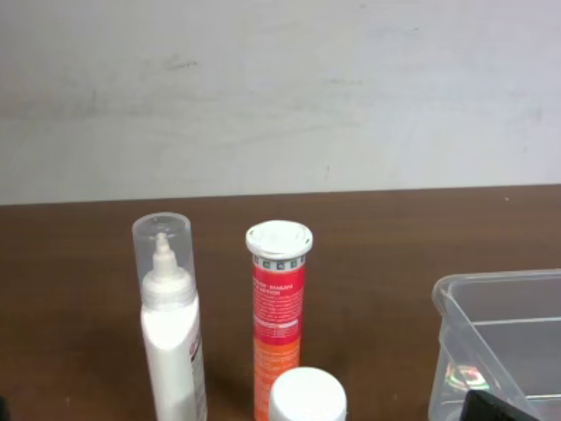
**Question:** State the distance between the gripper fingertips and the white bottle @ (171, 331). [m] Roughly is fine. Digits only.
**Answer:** 0.15

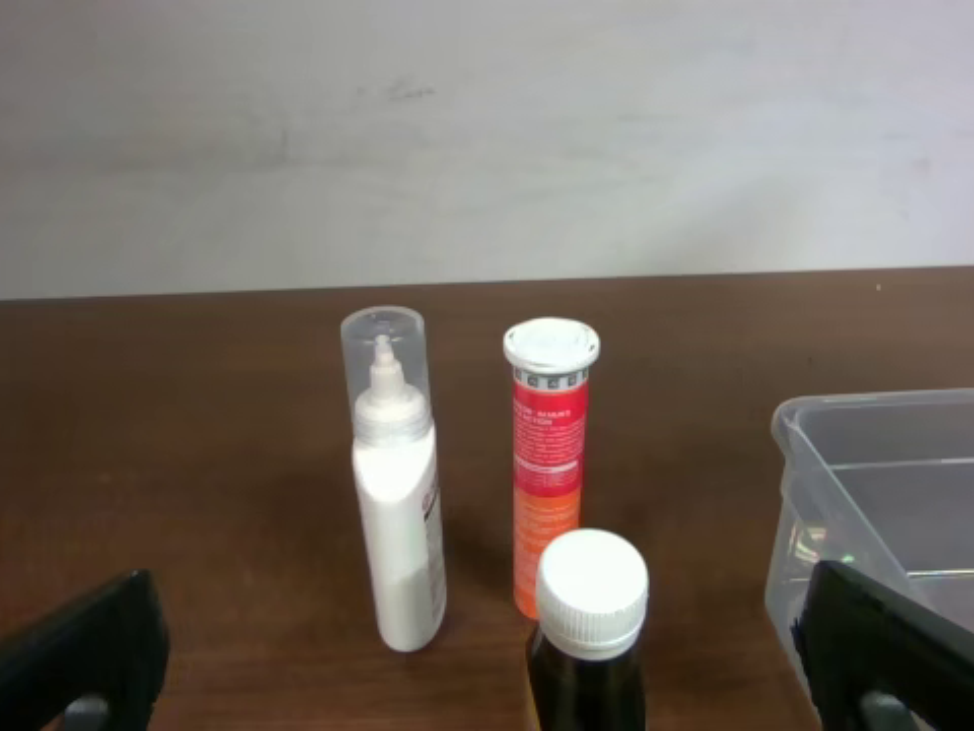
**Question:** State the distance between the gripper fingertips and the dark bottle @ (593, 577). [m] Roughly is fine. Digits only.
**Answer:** 0.09

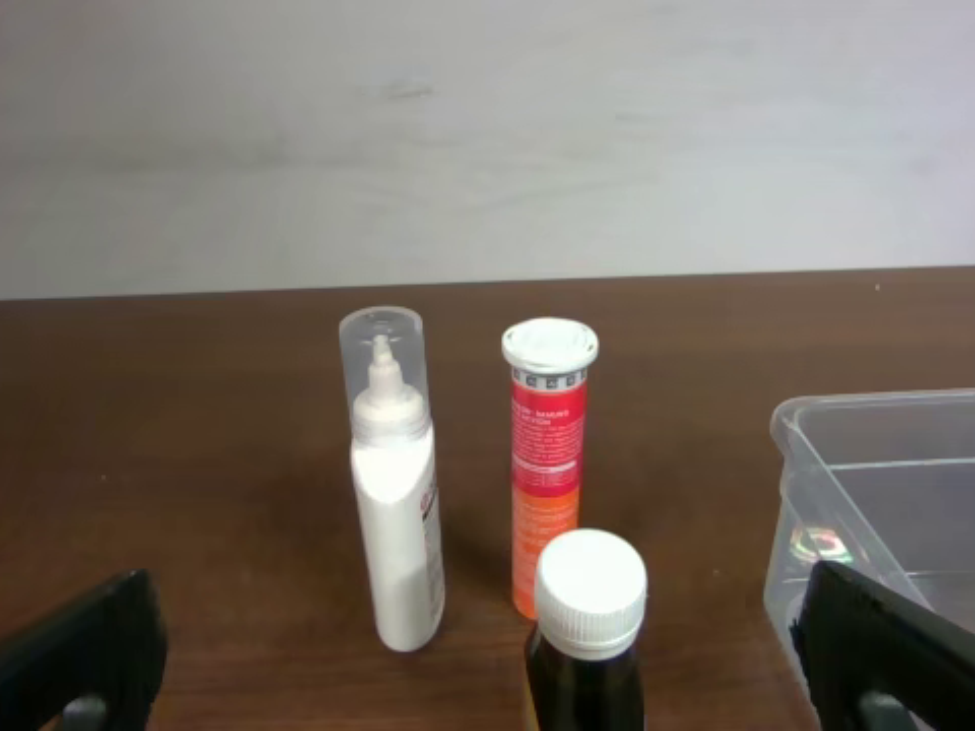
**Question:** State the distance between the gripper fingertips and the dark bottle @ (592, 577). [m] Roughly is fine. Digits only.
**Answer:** 0.09

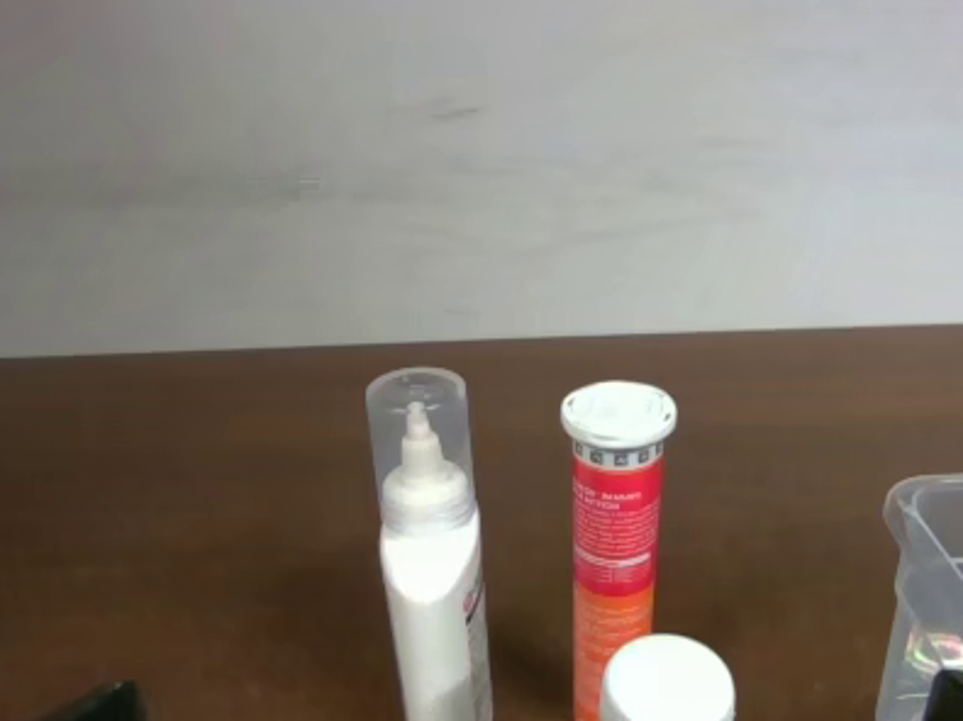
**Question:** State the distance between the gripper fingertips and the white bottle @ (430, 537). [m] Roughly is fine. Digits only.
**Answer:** 0.15

